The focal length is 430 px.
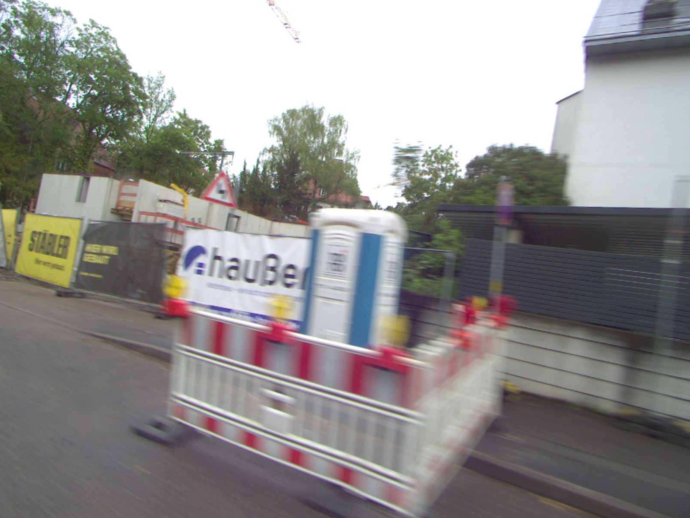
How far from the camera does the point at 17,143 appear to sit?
2850 cm

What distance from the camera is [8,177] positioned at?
2736cm

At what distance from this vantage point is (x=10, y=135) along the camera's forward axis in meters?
30.9

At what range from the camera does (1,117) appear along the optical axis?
26.0 metres

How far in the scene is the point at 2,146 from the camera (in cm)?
2639

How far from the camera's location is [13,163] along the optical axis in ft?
86.9

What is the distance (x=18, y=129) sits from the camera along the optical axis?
27790 mm
